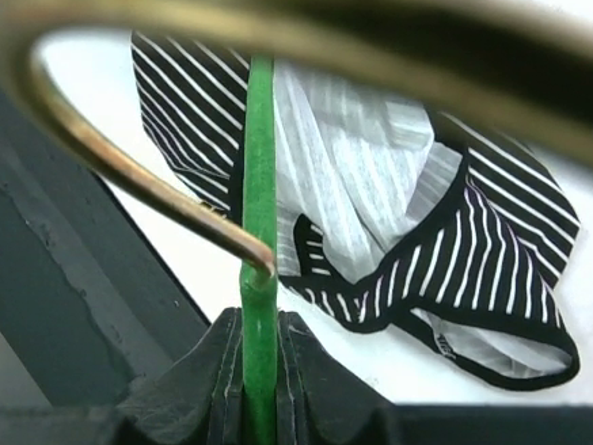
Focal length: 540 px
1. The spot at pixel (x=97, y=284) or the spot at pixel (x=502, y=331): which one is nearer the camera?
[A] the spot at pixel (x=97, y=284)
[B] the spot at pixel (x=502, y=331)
B
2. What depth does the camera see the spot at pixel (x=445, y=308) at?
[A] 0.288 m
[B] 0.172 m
A
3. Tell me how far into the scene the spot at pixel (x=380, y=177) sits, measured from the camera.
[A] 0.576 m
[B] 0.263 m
B
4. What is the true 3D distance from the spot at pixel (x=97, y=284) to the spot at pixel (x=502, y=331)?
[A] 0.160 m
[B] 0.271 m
B
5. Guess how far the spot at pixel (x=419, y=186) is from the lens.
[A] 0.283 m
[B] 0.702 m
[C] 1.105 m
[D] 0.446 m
A
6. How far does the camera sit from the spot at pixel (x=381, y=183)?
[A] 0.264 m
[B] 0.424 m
A
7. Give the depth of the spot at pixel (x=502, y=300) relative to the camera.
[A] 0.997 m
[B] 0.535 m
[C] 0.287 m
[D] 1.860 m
C
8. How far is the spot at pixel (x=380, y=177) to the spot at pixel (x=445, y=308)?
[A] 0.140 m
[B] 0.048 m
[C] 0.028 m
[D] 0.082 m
D
